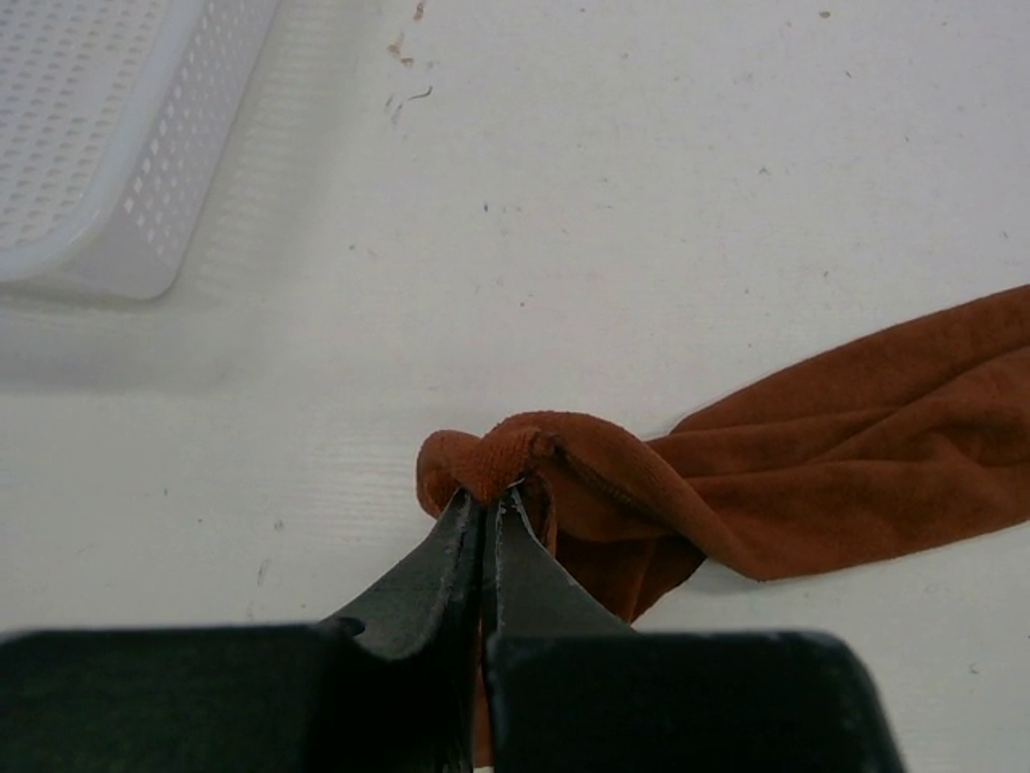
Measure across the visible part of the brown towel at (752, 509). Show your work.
Real size ≈ 8.4 cm
Edge pixels: (725, 398), (770, 580)
Size in the image = sqrt((770 - 725)^2 + (580 - 398)^2) = 187 px
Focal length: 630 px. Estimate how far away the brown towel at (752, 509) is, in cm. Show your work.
Distance from the camera = focal length * real size / size in the image = 630 * 8.4 / 187 = 28.3 cm
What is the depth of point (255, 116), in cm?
37.6
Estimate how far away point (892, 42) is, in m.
0.38
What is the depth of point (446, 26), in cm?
39.2
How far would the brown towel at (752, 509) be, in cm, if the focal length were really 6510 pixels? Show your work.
Distance from the camera = focal length * real size / size in the image = 6510 * 8.4 / 187 = 292.4 cm
